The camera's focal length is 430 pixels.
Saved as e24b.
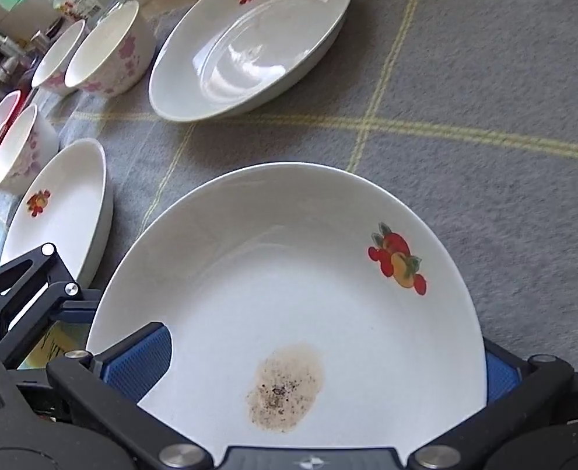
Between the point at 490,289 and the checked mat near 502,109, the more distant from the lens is the checked mat near 502,109.
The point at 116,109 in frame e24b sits 40.4 cm from the camera.
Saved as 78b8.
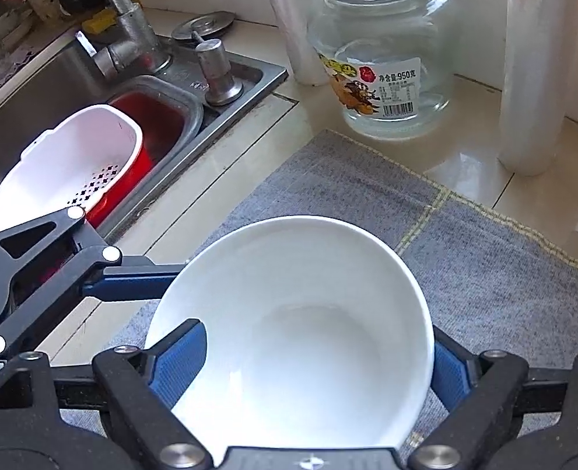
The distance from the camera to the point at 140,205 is 35.9 cm.
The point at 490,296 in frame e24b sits 16.6 cm from the camera.
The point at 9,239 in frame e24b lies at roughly 37.1 cm from the camera.
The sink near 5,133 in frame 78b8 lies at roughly 70.9 cm from the camera.
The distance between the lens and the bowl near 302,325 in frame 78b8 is 15.7 cm.
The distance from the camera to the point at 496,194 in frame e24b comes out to 18.0 cm.
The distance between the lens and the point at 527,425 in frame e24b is 6.5 cm.
